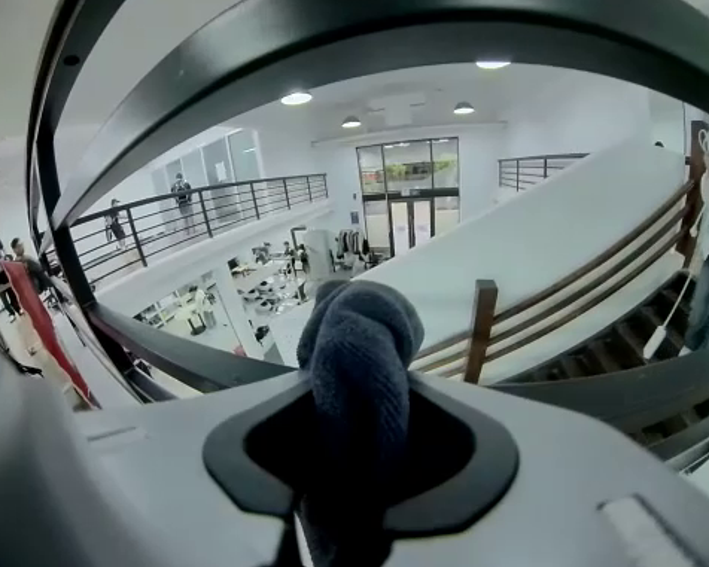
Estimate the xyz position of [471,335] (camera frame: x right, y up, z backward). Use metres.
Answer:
(0.918, -0.429, -1.650)

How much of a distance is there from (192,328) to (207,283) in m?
1.451

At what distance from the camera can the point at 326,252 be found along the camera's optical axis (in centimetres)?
865.4

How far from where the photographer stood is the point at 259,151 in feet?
14.739

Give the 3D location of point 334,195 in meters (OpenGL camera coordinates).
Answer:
(-0.752, 3.183, -7.758)

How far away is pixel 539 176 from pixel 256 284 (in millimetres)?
6372

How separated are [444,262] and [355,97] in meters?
6.251

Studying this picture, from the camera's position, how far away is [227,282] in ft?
12.524

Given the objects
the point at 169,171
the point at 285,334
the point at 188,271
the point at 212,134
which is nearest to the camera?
the point at 285,334

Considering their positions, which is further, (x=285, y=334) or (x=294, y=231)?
(x=294, y=231)

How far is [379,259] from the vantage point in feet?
28.039

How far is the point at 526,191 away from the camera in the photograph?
1170 millimetres

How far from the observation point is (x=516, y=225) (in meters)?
1.274

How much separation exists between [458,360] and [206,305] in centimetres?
673.4

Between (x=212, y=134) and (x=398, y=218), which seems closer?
(x=212, y=134)

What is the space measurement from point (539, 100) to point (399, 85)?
342.0 centimetres

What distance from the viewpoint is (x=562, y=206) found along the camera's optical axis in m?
1.100

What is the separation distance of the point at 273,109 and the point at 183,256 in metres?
4.048

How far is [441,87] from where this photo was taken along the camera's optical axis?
168.00 inches

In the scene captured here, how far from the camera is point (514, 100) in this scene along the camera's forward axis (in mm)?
3645

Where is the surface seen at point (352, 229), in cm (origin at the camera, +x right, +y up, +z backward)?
(-9.0, 198.8, -816.3)

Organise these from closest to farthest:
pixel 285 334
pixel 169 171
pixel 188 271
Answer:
pixel 285 334 < pixel 188 271 < pixel 169 171

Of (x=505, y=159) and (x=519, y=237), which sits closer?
(x=519, y=237)
